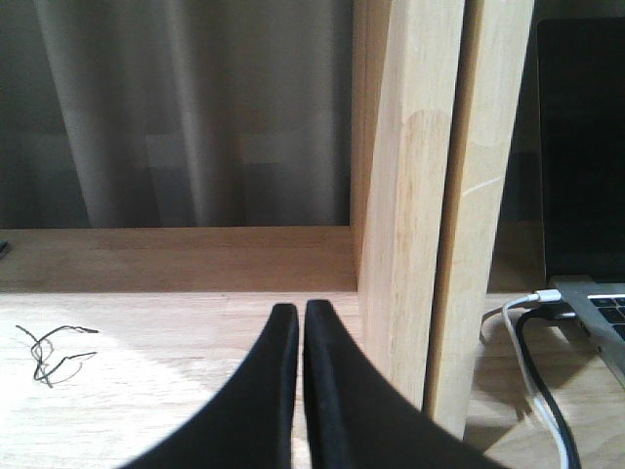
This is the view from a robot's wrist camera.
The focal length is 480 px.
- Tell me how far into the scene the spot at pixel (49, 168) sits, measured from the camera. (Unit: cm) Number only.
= 59.9
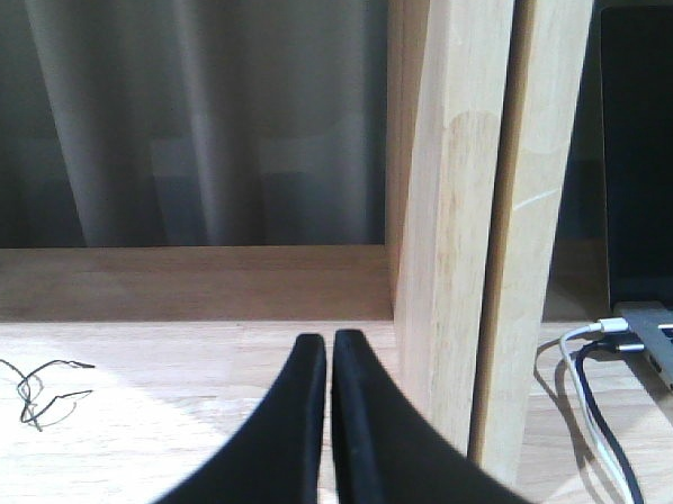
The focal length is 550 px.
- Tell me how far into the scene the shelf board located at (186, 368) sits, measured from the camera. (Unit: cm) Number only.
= 38.6
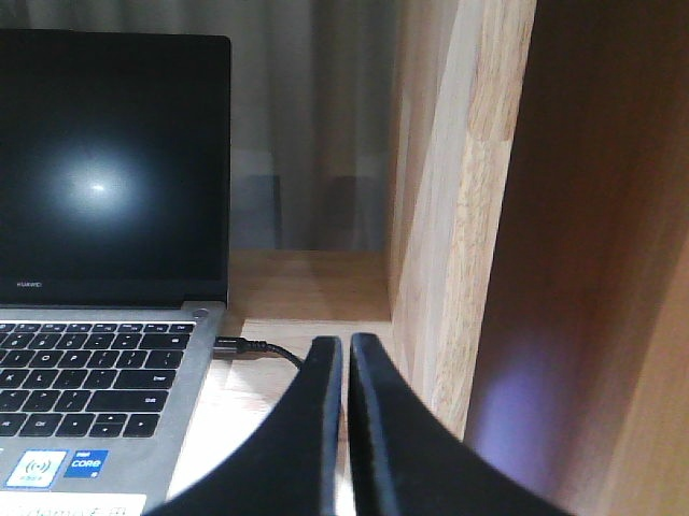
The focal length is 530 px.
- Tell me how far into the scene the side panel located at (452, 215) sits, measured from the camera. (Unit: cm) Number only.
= 21.8
